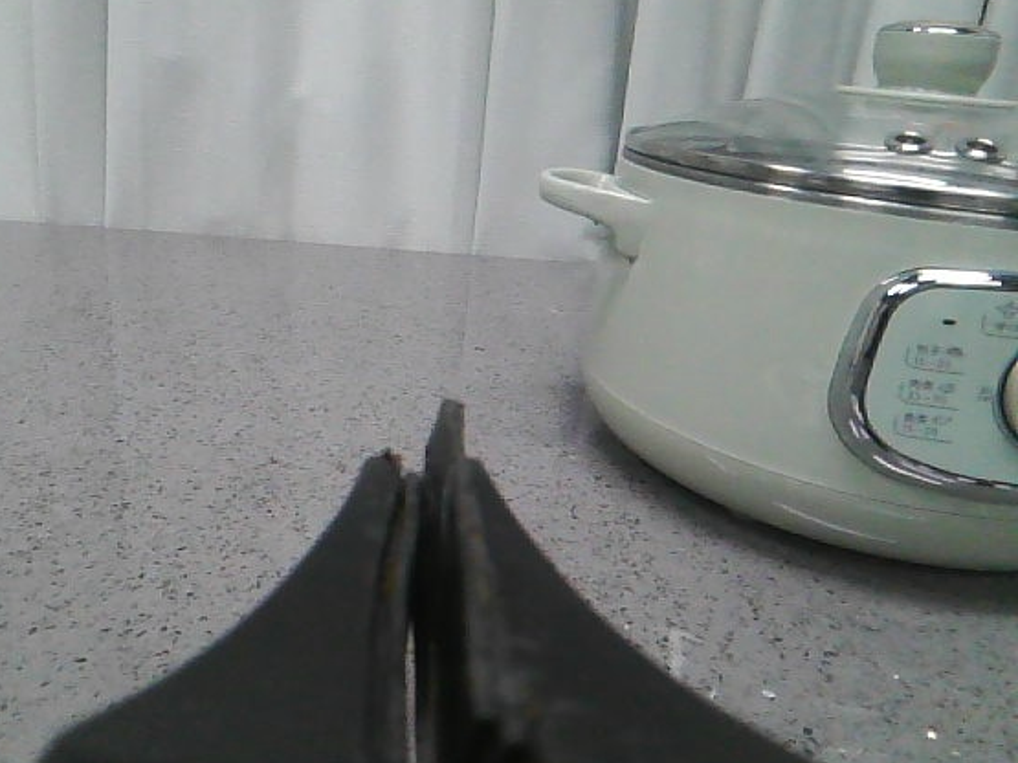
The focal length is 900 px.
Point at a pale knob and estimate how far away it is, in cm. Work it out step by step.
Location: (938, 55)
Endpoints: (932, 91), (939, 24)
Size in the image = √((939 - 932)² + (91 - 24)²) = 67 px
True size ≈ 2.6 cm
Depth = focal length × true size / size in the image = 900 × 2.6 / 67 = 34.9 cm
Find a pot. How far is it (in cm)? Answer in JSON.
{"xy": [796, 376], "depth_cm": 31.0}
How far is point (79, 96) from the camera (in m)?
0.73
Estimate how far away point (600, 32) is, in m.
0.74
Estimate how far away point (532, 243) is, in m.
0.79
